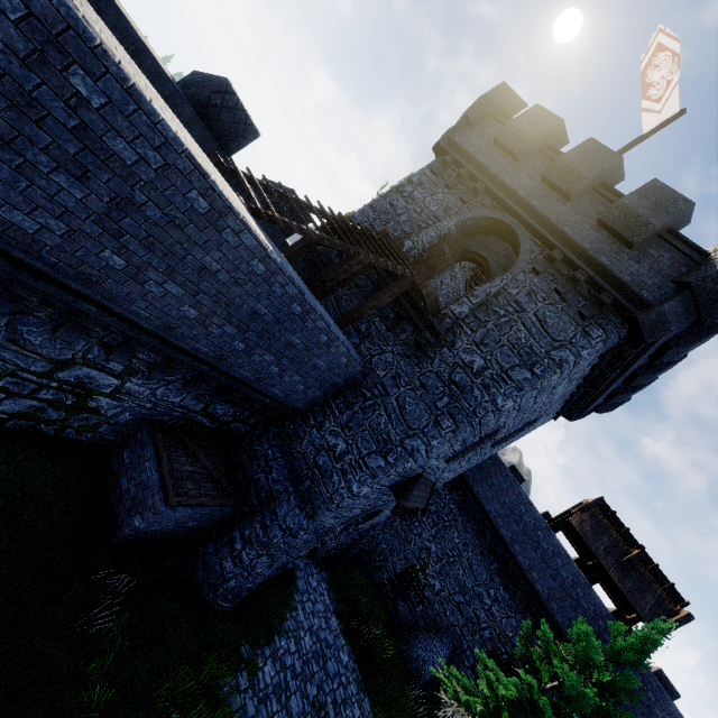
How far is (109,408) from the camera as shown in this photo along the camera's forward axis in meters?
8.29

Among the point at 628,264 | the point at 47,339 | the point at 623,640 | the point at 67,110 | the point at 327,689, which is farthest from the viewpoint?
the point at 623,640

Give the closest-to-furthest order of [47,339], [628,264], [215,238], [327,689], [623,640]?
[215,238], [47,339], [628,264], [327,689], [623,640]

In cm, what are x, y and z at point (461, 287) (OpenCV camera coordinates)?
(573, -398, 2005)

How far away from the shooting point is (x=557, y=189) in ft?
38.3

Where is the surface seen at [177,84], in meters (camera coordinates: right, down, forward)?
(-3.87, -5.86, 7.68)

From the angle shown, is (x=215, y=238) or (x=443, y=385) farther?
(x=443, y=385)

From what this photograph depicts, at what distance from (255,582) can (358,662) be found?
26.0 ft

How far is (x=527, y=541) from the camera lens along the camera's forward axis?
66.1 feet

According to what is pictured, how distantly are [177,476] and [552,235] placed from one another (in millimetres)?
12954

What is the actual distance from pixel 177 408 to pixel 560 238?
12.3m

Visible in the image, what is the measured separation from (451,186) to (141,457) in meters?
13.5

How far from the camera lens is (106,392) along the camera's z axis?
7832 mm

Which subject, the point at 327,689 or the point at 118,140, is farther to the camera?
the point at 327,689

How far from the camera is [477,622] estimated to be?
19.9 m

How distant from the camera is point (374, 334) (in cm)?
1238

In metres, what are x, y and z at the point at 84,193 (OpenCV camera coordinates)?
(-3.34, -2.01, 4.37)

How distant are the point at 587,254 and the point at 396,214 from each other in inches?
269

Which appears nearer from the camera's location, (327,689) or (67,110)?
(67,110)

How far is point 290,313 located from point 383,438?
514cm

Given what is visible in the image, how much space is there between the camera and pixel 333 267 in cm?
892

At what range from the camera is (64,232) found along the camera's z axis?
460 centimetres

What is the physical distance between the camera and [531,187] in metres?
12.2
